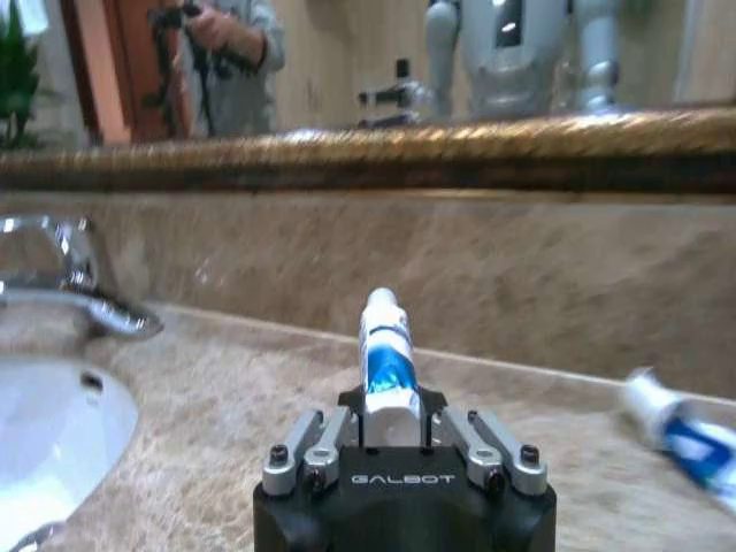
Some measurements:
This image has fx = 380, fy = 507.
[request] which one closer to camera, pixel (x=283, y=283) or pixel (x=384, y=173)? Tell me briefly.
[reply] Pixel (x=384, y=173), by the look of it.
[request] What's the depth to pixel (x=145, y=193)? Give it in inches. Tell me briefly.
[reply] Maybe 20.3 in.
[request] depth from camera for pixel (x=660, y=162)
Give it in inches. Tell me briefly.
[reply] Maybe 11.3 in.
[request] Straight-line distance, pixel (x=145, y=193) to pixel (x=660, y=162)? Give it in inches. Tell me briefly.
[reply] Approximately 23.0 in.
